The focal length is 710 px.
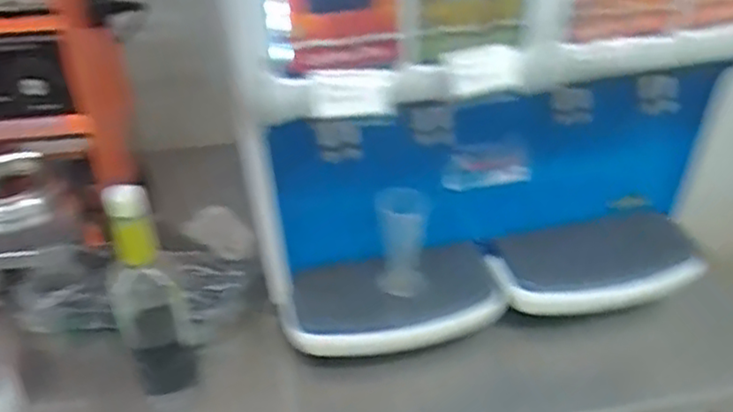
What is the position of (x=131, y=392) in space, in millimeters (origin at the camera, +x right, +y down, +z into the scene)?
(-273, 217, 821)

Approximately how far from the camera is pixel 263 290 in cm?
92.3

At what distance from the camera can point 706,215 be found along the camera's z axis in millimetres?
1613

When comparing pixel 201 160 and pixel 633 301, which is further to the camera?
pixel 201 160

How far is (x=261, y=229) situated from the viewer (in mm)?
816

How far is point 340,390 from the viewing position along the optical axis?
0.866 meters

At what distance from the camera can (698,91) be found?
82.5cm

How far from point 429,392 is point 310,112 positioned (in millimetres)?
395

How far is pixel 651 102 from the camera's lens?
829mm

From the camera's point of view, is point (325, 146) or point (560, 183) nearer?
point (325, 146)

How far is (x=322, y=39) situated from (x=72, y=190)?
461 millimetres

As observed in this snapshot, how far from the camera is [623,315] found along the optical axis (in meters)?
0.867

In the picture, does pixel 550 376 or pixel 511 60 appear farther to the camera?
pixel 550 376

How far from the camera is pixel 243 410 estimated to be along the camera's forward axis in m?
0.842

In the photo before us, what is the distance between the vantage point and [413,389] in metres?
0.856

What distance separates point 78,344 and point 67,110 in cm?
29.2

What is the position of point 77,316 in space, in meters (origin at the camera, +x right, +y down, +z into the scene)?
(-0.365, 0.140, 0.893)

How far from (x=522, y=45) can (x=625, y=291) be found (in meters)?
0.360

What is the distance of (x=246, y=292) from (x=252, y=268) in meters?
0.031

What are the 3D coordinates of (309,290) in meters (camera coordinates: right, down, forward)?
(-0.070, 0.104, 0.872)

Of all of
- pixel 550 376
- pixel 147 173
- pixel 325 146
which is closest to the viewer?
pixel 325 146

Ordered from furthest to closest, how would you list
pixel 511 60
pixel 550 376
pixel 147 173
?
pixel 147 173, pixel 550 376, pixel 511 60

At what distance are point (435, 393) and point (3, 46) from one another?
0.645 meters
